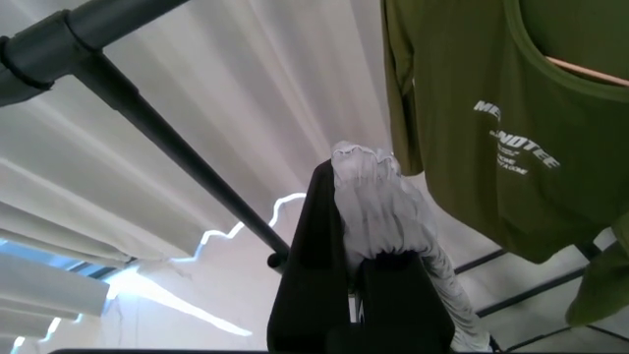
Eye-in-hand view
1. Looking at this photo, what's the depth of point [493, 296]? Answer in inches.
about 40.2 inches
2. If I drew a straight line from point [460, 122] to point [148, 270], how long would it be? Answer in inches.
about 62.4 inches
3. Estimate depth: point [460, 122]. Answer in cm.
about 45.7 centimetres
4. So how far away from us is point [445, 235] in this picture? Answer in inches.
about 46.0 inches
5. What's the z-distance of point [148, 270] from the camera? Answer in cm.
about 155.3 centimetres
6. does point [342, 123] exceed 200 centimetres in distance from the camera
no
